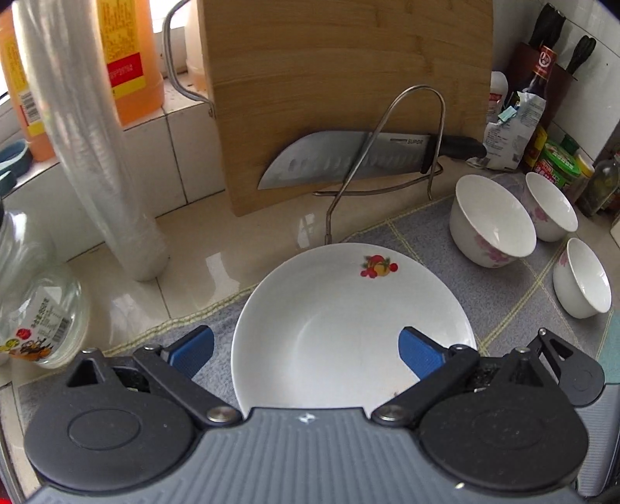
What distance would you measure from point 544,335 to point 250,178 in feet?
0.86

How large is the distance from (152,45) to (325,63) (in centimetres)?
13.6

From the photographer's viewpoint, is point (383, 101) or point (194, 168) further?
point (194, 168)

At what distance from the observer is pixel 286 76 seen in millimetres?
162

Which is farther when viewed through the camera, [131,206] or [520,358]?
[131,206]

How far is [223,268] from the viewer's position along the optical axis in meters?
0.24

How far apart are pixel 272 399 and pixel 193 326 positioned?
0.08m

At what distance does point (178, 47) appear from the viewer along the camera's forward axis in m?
0.21

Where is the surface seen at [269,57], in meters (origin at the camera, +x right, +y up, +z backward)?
(-0.024, 0.129, -0.149)

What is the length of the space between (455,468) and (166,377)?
7.7cm

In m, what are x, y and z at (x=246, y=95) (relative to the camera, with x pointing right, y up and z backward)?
(-0.038, 0.104, -0.158)

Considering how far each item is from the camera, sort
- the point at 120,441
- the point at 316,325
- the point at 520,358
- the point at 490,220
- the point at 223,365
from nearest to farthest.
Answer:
the point at 120,441 → the point at 520,358 → the point at 223,365 → the point at 316,325 → the point at 490,220

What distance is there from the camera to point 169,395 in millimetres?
67

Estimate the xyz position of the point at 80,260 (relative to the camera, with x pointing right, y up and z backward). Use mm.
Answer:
(-232, 0, -229)

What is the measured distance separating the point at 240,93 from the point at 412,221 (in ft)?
0.72

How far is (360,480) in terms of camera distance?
41 mm

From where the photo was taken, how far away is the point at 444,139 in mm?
258

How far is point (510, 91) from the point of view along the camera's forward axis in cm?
34.0

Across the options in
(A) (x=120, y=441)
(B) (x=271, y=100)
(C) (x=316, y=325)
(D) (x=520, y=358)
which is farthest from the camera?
(C) (x=316, y=325)

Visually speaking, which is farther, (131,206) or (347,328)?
(347,328)

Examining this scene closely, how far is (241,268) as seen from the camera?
24.7 centimetres

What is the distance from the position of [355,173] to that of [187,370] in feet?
0.67

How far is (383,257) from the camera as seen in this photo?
9.21 inches
